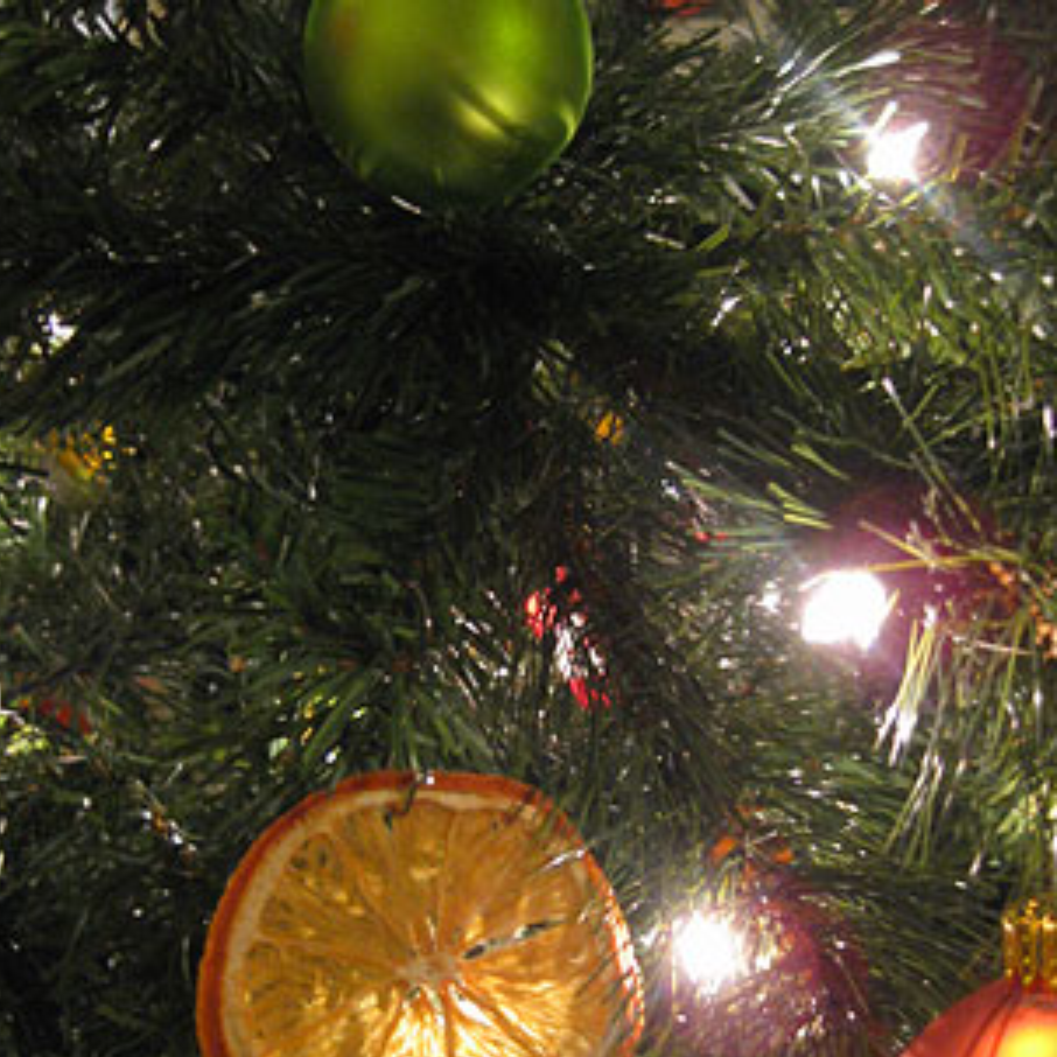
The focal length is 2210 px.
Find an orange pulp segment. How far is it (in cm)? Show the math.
Pixel: (418, 985)
Endpoints: (201, 1027), (631, 946)
Span in pixels = sqrt((631 - 201)^2 + (1027 - 946)^2) = 438 px
True span: about 6.9 cm
Depth = focal length * true span / span in pixels = 2210 * 6.9 / 438 = 34.8 cm
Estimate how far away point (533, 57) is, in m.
0.299
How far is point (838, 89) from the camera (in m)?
0.348
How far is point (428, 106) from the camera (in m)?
0.298
